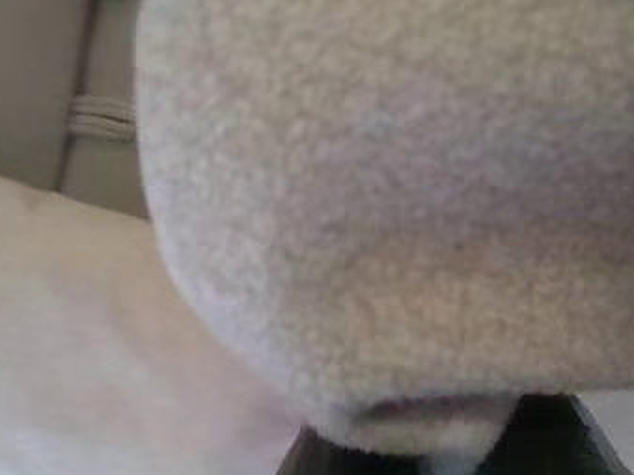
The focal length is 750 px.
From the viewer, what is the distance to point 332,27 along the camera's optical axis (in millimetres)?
55

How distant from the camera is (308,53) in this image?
2.15 inches

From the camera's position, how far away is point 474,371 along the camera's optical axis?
57 mm

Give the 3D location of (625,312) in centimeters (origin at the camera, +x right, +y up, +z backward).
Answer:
(2.4, -0.6, -5.8)

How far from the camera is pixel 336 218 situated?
0.186 ft

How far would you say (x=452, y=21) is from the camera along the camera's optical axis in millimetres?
54

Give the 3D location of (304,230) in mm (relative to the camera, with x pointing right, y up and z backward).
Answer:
(-1, 0, -58)

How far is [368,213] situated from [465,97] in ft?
0.04

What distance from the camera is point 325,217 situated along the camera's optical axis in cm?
5.7

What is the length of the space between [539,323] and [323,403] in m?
0.02

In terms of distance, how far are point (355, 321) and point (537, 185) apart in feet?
0.06

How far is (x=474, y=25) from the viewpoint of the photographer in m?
0.05

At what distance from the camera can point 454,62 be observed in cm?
5.4

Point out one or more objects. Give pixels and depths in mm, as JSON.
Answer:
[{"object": "pillow", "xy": [495, 108], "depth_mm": 54}]

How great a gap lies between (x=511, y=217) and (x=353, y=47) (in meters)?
0.02
